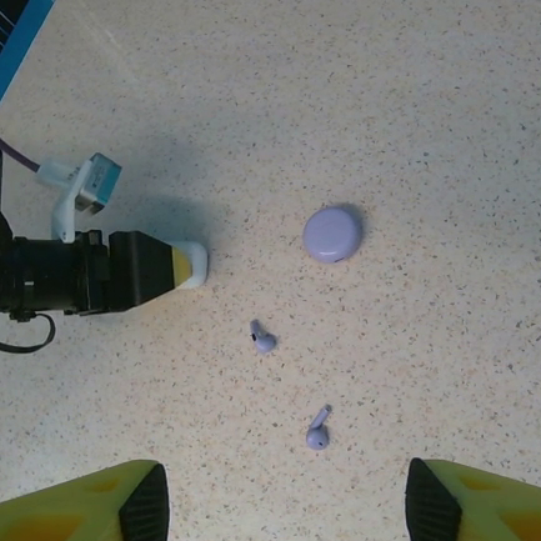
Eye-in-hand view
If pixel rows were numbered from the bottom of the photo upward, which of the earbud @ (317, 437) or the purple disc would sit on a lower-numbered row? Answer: the earbud
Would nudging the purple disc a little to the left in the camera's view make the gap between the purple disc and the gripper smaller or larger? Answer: smaller
